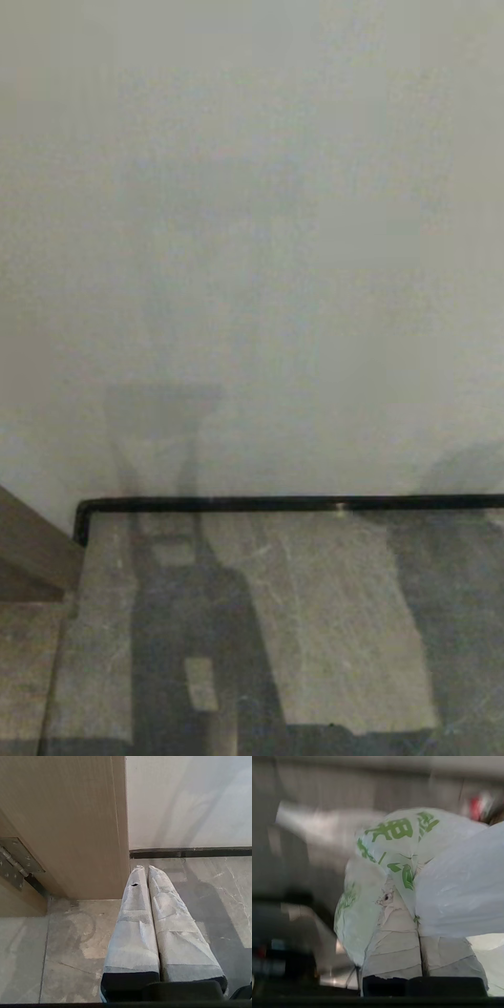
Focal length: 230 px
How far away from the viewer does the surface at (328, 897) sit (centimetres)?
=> 77.2 cm
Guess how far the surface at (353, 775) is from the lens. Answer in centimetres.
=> 75.4 cm
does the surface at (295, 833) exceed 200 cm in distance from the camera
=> No
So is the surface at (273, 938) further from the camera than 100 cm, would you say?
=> No
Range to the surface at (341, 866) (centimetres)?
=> 76.7 cm
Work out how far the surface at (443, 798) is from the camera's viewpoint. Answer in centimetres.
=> 72.1 cm
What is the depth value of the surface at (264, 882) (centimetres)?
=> 79.7 cm
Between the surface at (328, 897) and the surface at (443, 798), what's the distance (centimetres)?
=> 49.7 cm
